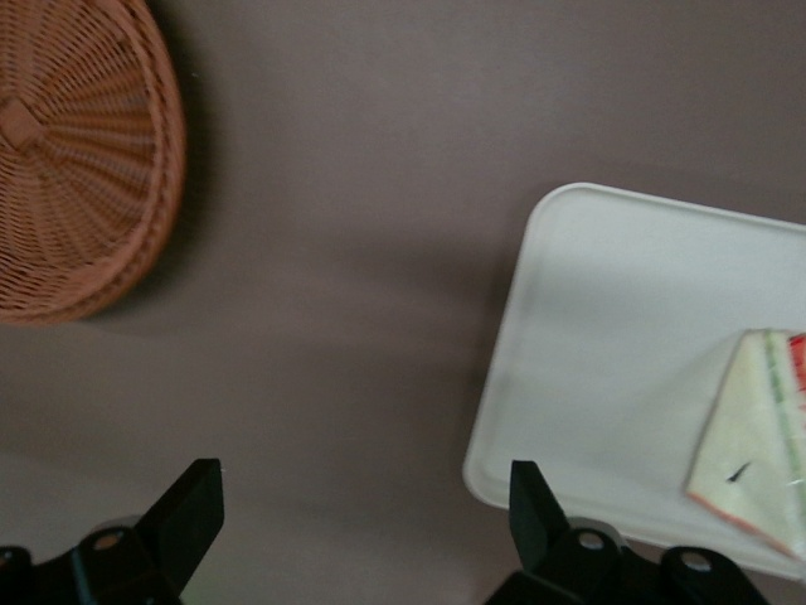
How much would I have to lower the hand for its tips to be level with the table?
22.1 centimetres
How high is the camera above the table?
35.9 centimetres
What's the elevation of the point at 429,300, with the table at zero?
0.0 centimetres
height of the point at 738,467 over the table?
1.6 centimetres
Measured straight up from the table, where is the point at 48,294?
3.7 centimetres
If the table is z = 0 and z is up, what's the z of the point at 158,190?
5.4 centimetres
